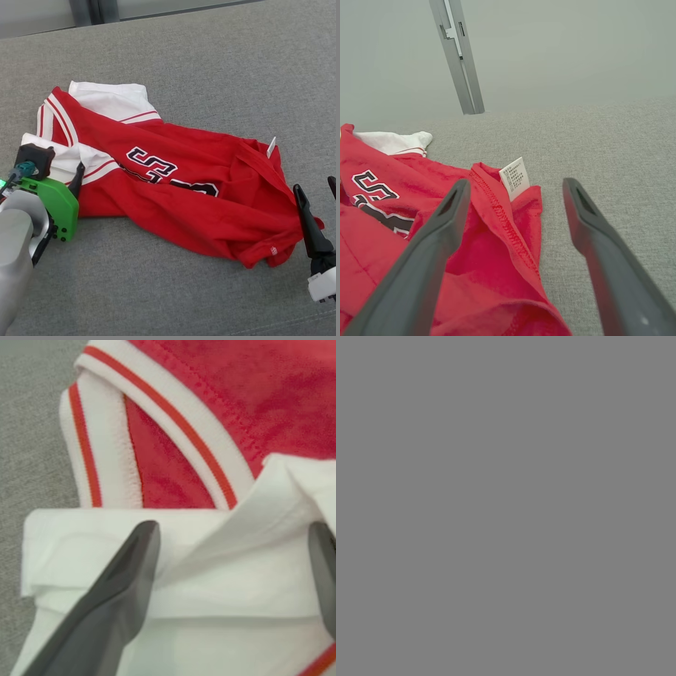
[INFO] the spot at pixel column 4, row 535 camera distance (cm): 14
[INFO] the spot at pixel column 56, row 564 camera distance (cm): 12
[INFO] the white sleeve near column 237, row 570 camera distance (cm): 10
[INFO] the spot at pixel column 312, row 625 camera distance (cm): 9
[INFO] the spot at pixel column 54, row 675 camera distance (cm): 6
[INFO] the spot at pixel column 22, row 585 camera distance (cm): 12
